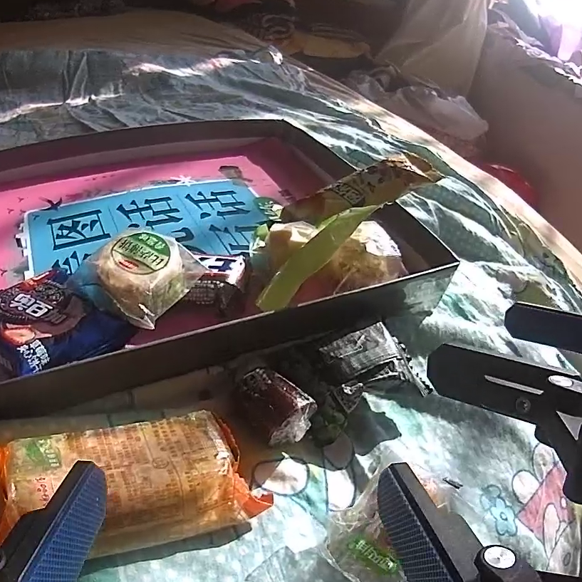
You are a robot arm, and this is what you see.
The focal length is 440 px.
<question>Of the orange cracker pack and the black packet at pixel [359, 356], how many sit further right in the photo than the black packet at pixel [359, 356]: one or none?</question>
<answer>None.</answer>
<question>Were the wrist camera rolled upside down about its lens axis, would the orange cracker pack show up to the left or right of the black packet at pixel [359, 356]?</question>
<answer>Right.</answer>
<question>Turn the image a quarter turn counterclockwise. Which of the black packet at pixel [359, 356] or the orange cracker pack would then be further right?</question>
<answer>The orange cracker pack.</answer>
